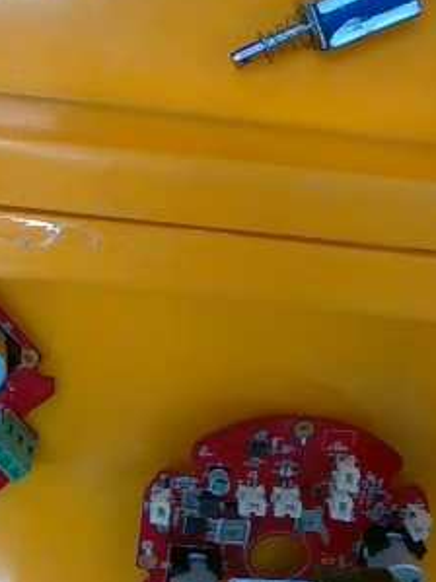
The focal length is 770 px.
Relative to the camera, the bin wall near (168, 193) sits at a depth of 16.3 cm.
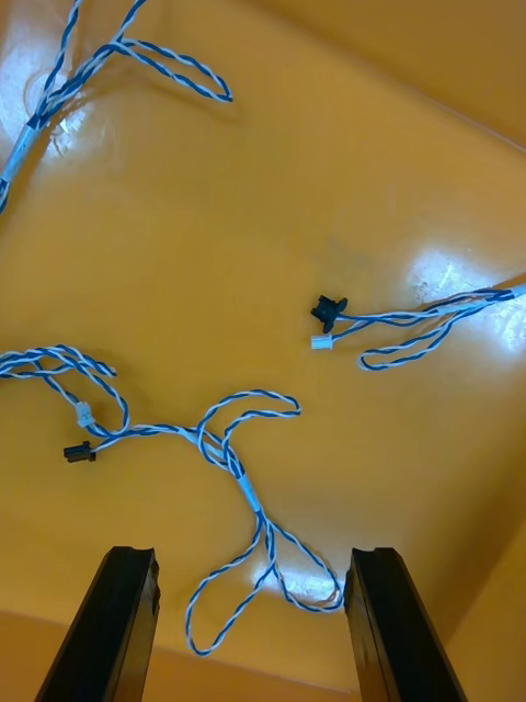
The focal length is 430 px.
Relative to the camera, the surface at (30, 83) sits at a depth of 14.3 cm.
